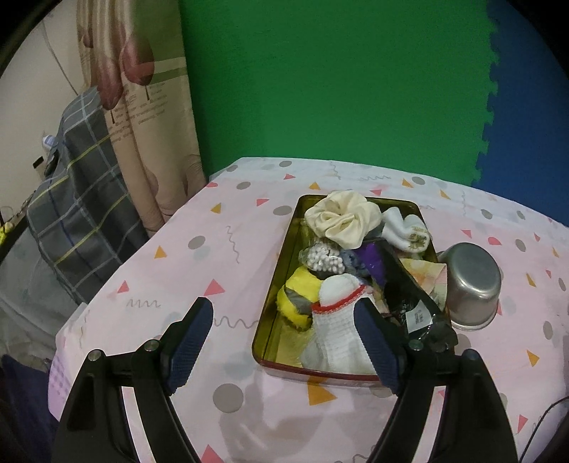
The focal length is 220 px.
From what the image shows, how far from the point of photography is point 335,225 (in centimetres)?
22.6

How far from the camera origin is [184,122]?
18.47 inches

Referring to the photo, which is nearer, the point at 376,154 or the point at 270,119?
the point at 376,154

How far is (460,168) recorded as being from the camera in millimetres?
357

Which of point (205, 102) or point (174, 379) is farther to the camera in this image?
point (205, 102)

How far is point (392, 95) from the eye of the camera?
1.103 ft

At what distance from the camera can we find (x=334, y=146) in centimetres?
46.9

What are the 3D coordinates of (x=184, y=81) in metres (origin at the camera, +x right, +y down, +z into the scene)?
(-0.253, -0.411, 0.409)

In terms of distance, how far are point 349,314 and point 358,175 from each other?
1.164 ft

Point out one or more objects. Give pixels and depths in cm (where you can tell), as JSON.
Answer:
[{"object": "upturned steel bowl", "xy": [473, 285]}, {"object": "gold rectangular metal tin", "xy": [281, 271], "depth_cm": 22.7}, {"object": "white rolled sock", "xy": [409, 228], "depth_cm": 20.0}, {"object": "black packet", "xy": [405, 289], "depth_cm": 16.0}, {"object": "red-trimmed white sock", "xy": [338, 321], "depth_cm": 15.0}, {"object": "cream satin scrunchie", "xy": [341, 217], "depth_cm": 22.9}]

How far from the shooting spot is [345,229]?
0.22 m

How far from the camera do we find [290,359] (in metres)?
0.19

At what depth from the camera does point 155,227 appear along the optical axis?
0.49 m

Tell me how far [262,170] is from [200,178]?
0.23m

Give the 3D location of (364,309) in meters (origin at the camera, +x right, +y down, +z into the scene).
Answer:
(0.041, 0.034, 0.101)

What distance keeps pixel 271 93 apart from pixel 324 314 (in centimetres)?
50.7

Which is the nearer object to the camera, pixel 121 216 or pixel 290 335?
pixel 290 335

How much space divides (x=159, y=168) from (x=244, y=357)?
0.42 m
